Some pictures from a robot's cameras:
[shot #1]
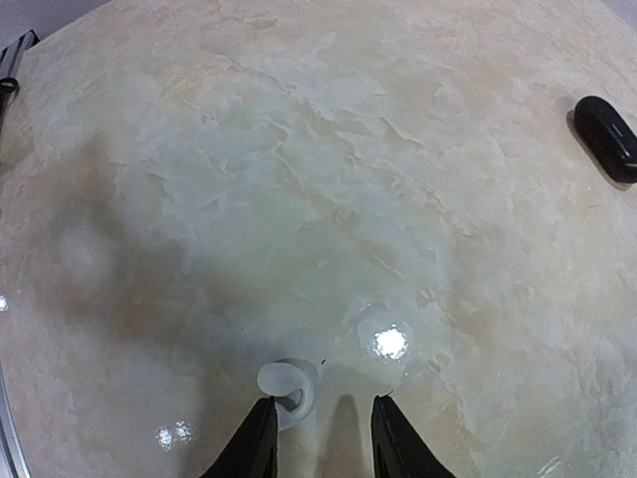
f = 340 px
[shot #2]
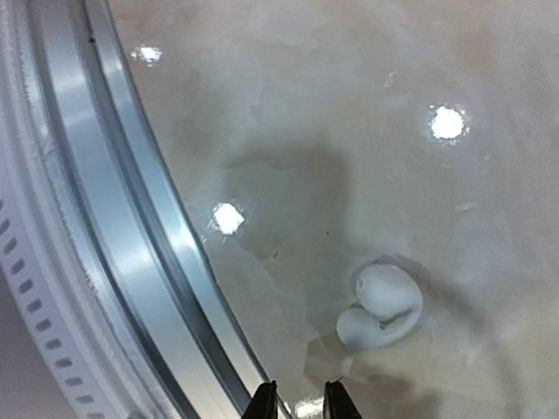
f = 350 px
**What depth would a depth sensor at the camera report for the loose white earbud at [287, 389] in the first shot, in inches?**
5.0

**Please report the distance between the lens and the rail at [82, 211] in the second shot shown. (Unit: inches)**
4.9

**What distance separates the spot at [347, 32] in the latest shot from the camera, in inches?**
3.6

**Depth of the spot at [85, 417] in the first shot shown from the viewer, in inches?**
4.7

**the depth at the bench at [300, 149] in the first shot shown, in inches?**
6.7

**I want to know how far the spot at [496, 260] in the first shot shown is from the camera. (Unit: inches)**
5.7

